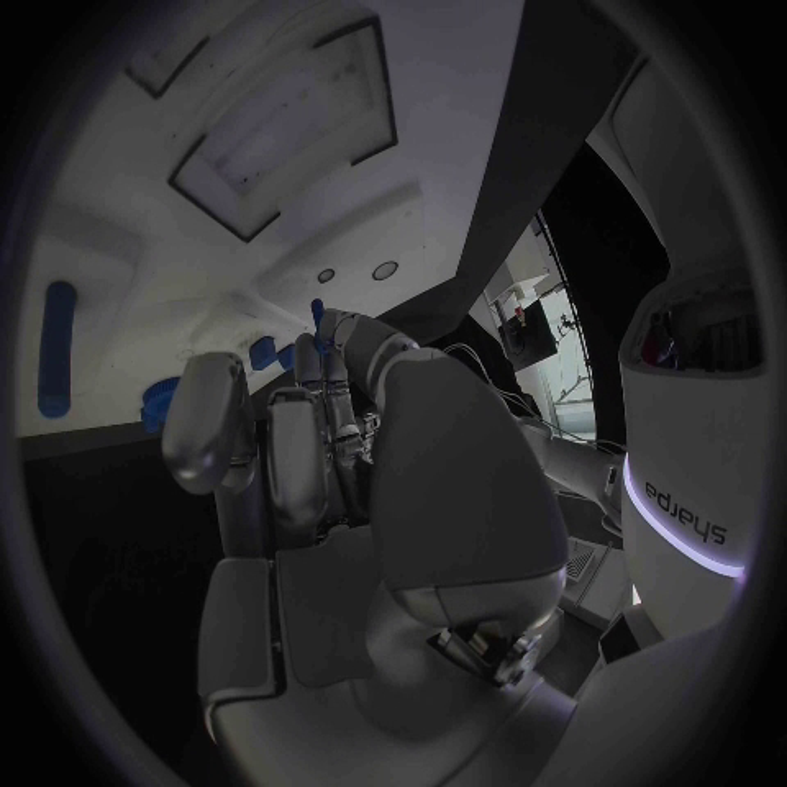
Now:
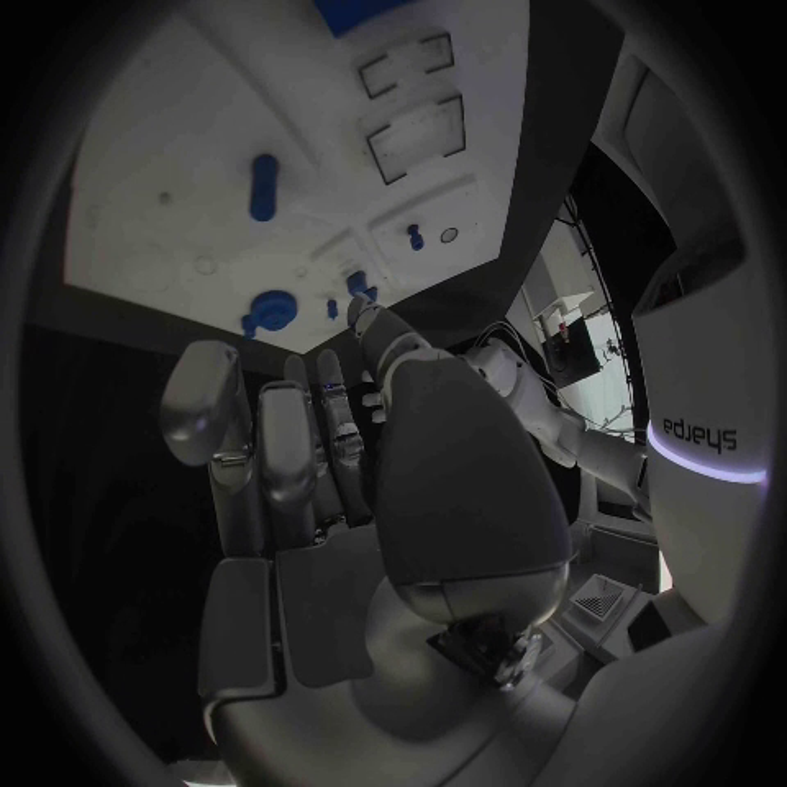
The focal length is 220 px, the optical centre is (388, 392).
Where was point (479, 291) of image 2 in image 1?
[431, 309]
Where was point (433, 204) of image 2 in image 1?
[352, 238]
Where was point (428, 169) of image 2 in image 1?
[335, 187]
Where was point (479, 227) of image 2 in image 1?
[428, 250]
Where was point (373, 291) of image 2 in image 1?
[289, 348]
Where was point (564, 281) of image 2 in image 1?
[521, 268]
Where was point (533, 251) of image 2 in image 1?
[497, 262]
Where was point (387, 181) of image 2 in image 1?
[247, 235]
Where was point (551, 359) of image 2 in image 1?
[508, 343]
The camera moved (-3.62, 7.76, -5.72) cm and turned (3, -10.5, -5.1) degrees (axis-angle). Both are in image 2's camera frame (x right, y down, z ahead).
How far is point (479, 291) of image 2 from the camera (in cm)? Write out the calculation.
In image 1: (431, 309)
Lens distortion: too large to triangulate
Depth ≈ 39.7 cm
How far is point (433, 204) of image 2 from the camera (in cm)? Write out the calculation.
In image 1: (352, 238)
Lens distortion: too large to triangulate
Depth ≈ 18.0 cm
